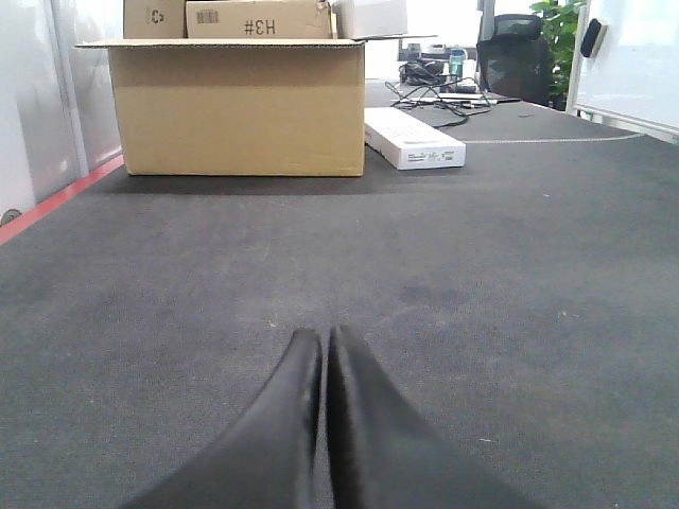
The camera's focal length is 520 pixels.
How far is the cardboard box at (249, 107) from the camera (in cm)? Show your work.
True size ≈ 44.3 cm
Endpoints: (117, 107), (363, 107)
Size in pixels = 363 - 117 = 246 px
Depth = focal length × true size / size in pixels = 520 × 44.3 / 246 = 93.6 cm
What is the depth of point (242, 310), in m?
0.516
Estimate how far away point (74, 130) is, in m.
1.043
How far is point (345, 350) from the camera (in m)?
0.107
